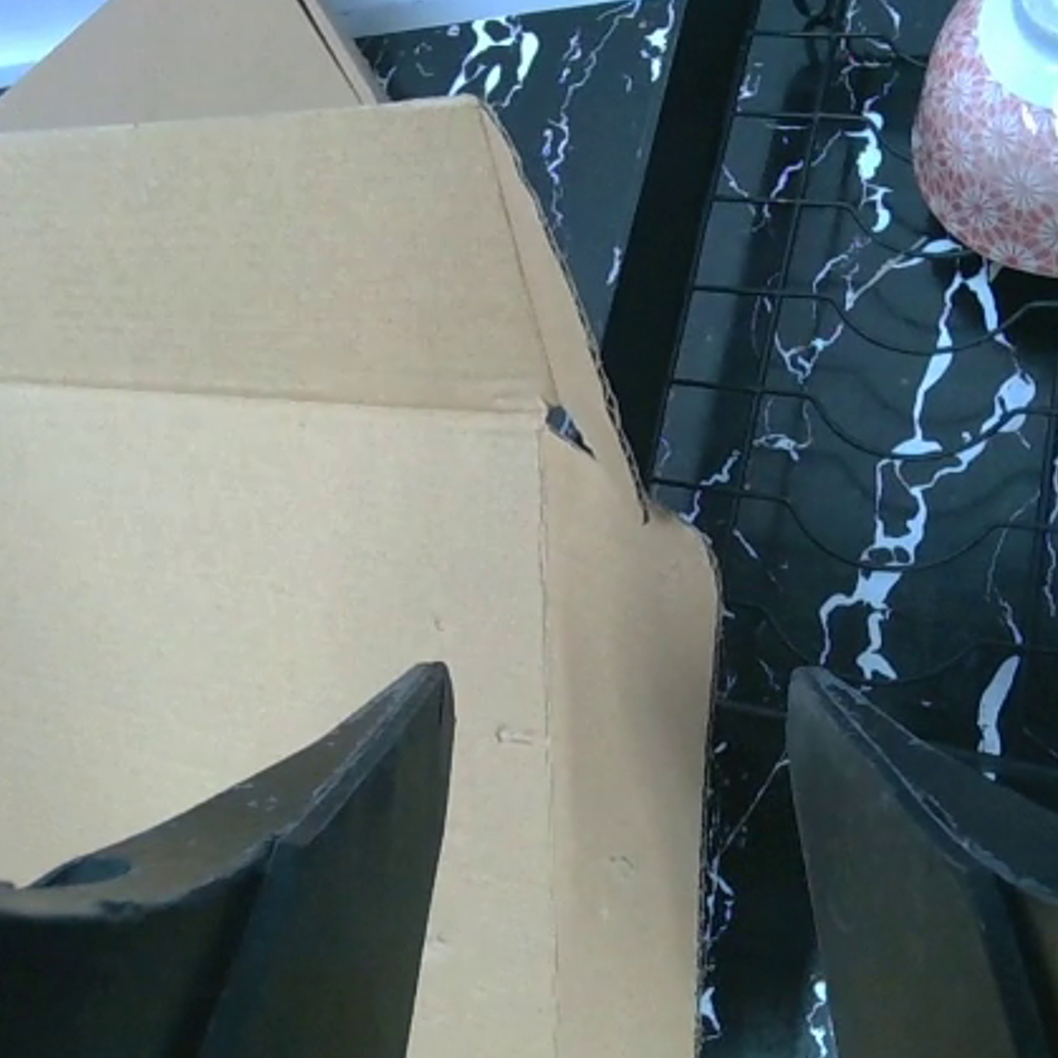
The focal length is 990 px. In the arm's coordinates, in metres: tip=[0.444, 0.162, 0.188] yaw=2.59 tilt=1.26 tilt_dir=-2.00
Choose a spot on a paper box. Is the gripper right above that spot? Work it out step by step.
Paper box: at (183, 448)
Spot straight below the gripper: (830, 813)
Offset right in the picture ~ -0.122 m
Offset up in the picture ~ 0.075 m
Picture right, in the arm's axes = (cos(yaw), sin(yaw)) = (cos(2.59), sin(2.59)) = (-0.852, 0.524)
Picture up, in the arm's axes = (-sin(yaw), cos(yaw)) = (-0.524, -0.852)
Move = offset right * picture right + offset up * picture up = -0.122 * (-0.852, 0.524) + 0.075 * (-0.524, -0.852) = (0.065, -0.128) m
New position = tip + move = (0.444, 0.162) + (0.065, -0.128) = (0.509, 0.034) m
Distance to move = sqrt(0.065**2 + (-0.128)**2) = 0.144 m
Lined up (within 0.02 m)? 0.144 >= 0.02, so no
